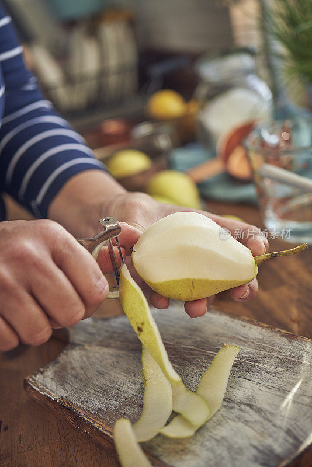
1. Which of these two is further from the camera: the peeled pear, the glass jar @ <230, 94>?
glass jar
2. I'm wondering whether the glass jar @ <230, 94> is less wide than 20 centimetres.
yes
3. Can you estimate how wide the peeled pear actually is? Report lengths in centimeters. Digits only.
6.4
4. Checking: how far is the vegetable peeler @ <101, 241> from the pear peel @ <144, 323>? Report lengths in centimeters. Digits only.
6.6
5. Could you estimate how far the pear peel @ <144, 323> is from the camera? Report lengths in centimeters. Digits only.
49.9
